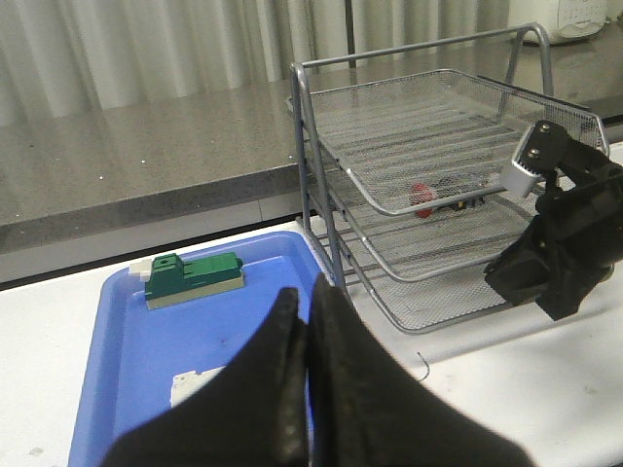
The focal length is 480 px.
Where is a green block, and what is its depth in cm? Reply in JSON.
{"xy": [178, 281], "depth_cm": 58.4}
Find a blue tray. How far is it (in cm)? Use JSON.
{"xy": [141, 345], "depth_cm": 53.3}
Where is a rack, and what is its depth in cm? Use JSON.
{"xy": [405, 155], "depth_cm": 53.7}
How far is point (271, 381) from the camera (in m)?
0.07
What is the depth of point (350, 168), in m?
0.44
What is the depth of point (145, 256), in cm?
72.4
